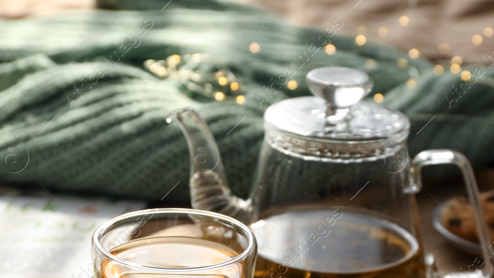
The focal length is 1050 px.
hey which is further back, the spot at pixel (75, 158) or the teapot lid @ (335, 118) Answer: The spot at pixel (75, 158)
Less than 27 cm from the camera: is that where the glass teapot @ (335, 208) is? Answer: No
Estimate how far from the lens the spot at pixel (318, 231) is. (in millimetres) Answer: 638 mm
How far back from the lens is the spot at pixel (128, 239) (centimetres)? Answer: 55.8 cm
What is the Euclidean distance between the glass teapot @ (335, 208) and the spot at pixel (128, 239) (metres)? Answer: 0.141 m
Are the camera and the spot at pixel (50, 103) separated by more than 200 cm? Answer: No
